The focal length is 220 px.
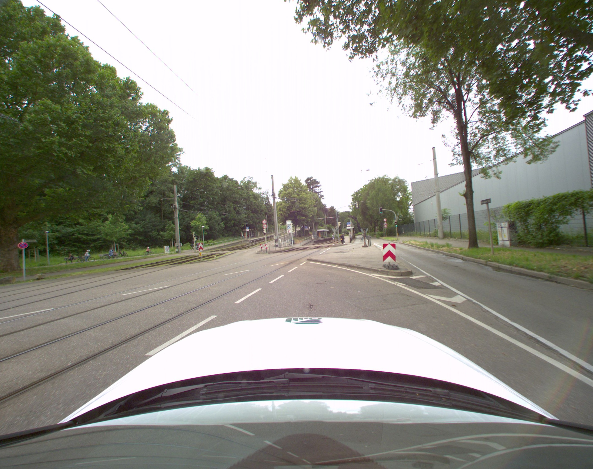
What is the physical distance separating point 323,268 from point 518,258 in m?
7.59

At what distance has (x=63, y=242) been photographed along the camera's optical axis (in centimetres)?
3624

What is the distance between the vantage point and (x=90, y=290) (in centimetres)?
882

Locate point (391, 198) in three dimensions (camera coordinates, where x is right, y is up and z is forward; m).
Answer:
(21.35, 7.98, 52.35)

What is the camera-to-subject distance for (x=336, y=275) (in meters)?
8.28

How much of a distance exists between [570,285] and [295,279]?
25.0 feet

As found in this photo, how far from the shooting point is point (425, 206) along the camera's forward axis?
44600mm

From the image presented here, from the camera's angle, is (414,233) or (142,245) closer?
(414,233)

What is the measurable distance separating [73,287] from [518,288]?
16844mm

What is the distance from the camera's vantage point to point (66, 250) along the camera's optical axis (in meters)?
36.0

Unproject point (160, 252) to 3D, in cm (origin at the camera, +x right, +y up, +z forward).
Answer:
(-2363, -315, 3753)

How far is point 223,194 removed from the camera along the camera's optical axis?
5877cm

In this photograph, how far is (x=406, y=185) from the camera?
58.0 meters

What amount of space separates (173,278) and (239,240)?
48.9m

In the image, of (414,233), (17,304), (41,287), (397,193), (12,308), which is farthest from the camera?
(397,193)

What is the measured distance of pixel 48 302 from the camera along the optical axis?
7.20m

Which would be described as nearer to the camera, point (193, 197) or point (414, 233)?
point (414, 233)

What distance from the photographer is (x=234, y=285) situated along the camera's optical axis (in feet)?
24.7

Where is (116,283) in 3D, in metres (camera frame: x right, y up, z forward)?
(-8.57, -2.31, 10.32)

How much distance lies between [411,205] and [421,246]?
1934 inches

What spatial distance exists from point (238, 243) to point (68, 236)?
28.5m

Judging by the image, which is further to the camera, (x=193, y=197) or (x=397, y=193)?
(x=193, y=197)

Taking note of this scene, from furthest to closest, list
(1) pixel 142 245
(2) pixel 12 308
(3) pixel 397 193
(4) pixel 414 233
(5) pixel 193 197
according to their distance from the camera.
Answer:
(5) pixel 193 197 → (3) pixel 397 193 → (1) pixel 142 245 → (4) pixel 414 233 → (2) pixel 12 308
